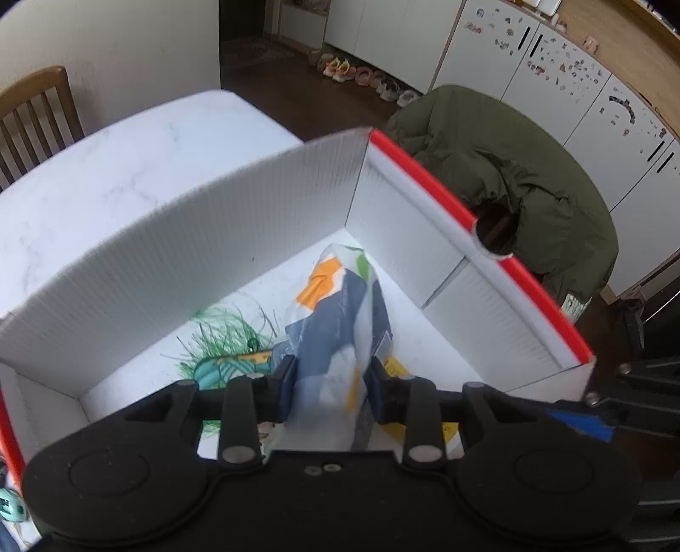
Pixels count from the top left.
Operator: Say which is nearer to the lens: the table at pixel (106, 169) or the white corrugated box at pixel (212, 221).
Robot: The white corrugated box.
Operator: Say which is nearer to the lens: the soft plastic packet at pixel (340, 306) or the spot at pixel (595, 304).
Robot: The soft plastic packet at pixel (340, 306).
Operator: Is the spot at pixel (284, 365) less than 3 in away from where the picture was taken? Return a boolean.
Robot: False
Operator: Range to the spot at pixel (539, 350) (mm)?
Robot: ~172 mm.
